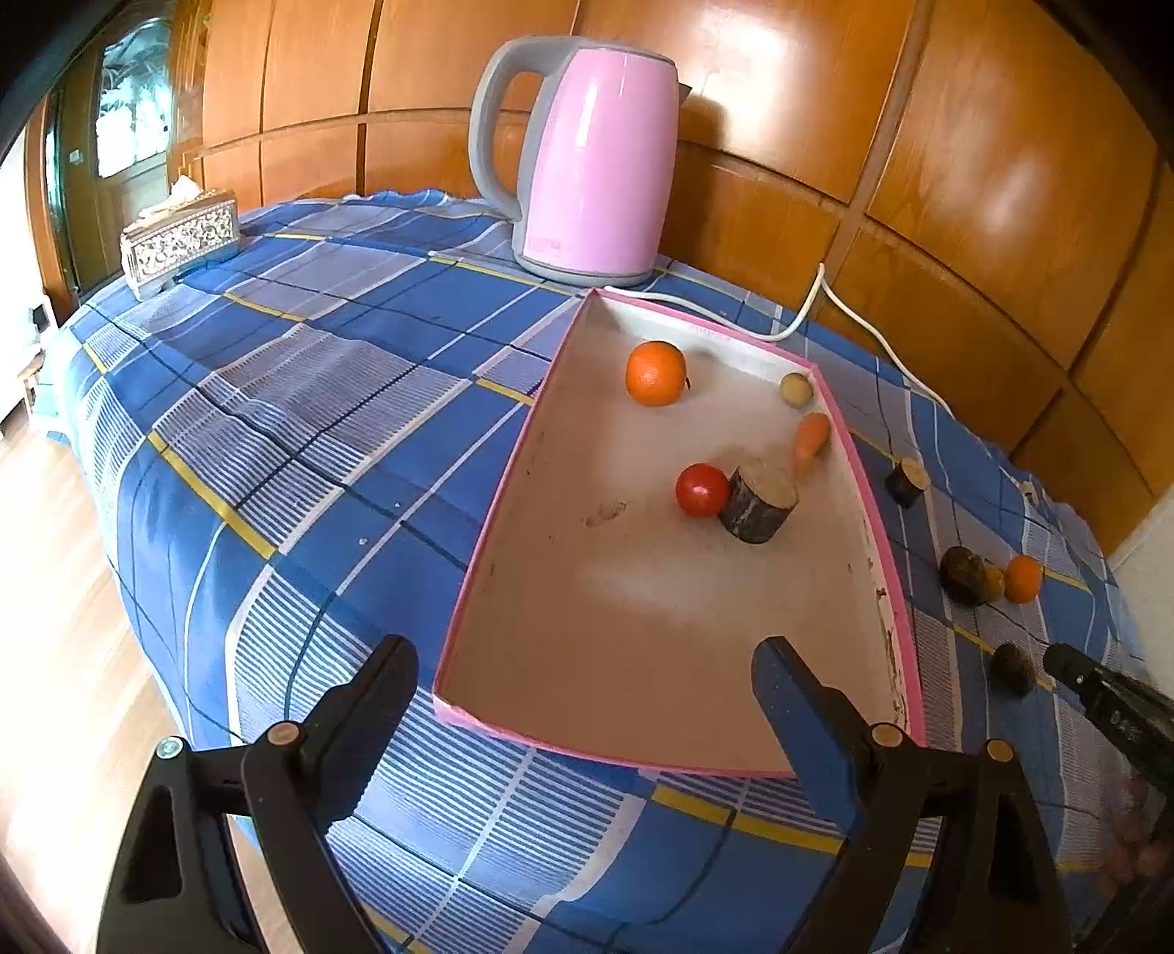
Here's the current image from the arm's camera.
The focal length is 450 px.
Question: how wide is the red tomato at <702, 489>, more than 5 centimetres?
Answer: No

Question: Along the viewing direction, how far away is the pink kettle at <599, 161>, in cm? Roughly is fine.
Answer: 29

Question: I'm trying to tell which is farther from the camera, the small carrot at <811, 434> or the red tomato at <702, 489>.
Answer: small carrot

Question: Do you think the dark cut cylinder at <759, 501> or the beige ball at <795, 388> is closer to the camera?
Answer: dark cut cylinder

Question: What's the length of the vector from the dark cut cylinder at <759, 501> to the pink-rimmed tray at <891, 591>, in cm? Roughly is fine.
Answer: 8

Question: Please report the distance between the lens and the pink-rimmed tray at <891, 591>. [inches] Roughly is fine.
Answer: 7

